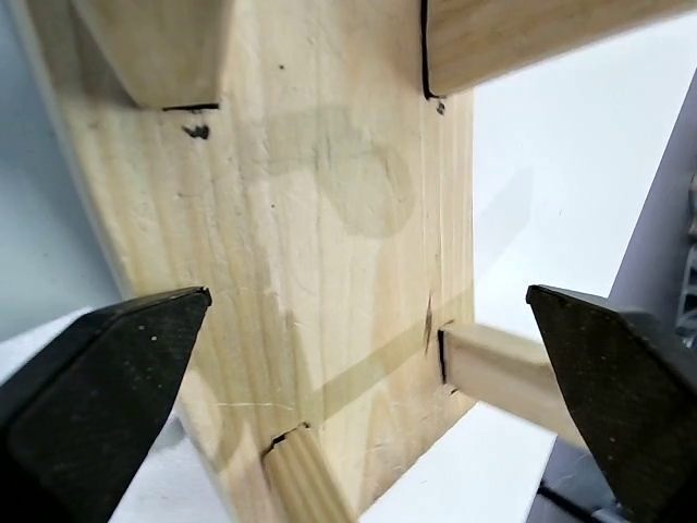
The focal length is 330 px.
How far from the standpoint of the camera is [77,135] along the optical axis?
0.07 meters

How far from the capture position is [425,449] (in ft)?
0.68

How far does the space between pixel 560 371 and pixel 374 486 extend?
0.14 metres

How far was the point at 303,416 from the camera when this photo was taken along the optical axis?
12.6 centimetres

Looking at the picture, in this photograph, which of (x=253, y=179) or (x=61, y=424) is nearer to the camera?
(x=61, y=424)

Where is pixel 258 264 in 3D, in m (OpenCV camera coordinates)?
(-0.032, -0.005, 0.106)

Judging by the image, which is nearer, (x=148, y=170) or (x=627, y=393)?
(x=627, y=393)

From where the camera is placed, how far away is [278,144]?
10.2 centimetres

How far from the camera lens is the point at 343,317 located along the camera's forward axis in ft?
0.42

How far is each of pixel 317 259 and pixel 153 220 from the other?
5.1 cm

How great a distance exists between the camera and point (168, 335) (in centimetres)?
7.7

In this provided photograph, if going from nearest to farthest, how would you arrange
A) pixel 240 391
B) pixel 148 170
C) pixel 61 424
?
pixel 61 424
pixel 148 170
pixel 240 391

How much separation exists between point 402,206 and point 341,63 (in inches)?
2.13

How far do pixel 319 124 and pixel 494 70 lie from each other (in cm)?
8.4

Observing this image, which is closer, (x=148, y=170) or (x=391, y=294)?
(x=148, y=170)

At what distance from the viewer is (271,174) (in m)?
0.10

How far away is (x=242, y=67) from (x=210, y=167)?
29 mm

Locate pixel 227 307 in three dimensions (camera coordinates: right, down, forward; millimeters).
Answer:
(-40, 9, 102)

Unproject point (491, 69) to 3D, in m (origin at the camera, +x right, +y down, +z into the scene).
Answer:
(0.056, -0.088, 0.139)

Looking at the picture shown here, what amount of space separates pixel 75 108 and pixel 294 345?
87mm

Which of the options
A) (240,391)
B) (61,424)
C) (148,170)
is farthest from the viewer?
(240,391)

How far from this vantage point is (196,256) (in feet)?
0.31

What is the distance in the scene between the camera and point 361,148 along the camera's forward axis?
0.12 m
